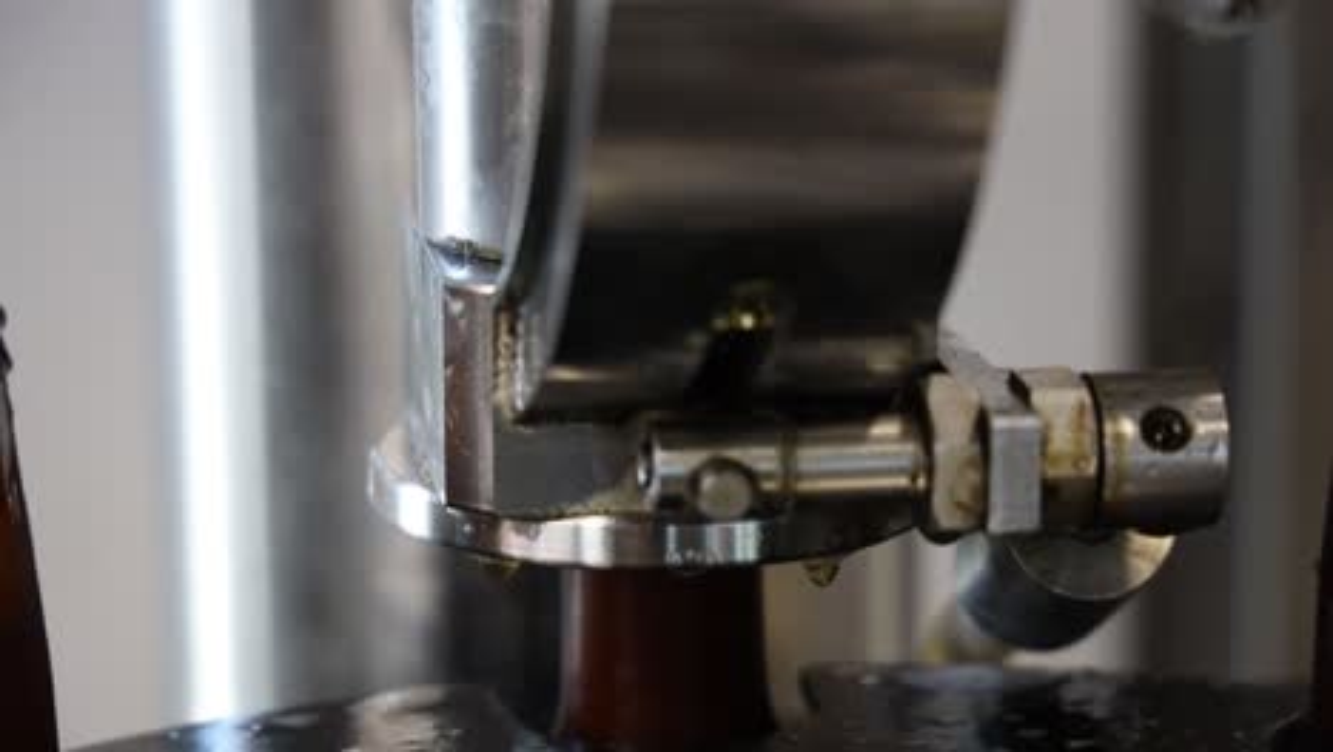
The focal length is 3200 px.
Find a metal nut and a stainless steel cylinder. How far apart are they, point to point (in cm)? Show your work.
Metal nut: at (955, 457), depth ≈ 44.5 cm
Stainless steel cylinder: at (793, 462), depth ≈ 44.1 cm
Gap across the image ≈ 2.3 cm
Depth gap = 44.5 - 44.1 = 0.4 cm
Total distance = √(gap across the image² + depth gap²) = √(2.3² + 0.4²) = 2.3 cm
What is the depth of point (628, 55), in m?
0.400
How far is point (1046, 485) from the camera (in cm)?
45.0
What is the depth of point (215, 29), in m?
0.607
